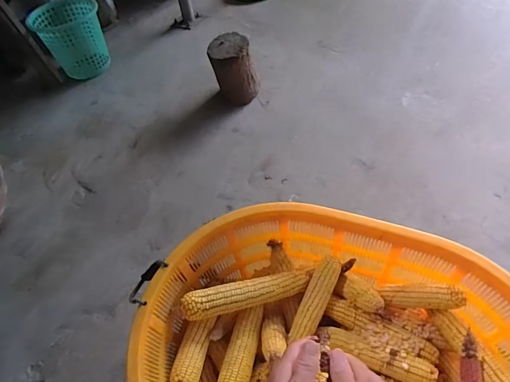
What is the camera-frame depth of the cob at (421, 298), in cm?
65.0
